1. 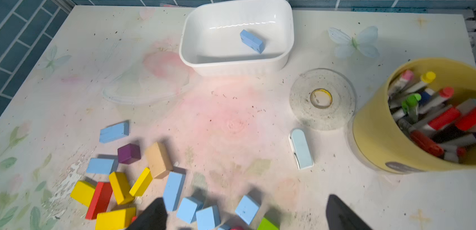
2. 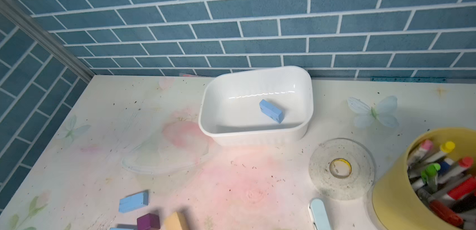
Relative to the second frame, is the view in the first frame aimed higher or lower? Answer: lower
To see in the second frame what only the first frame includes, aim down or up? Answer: down
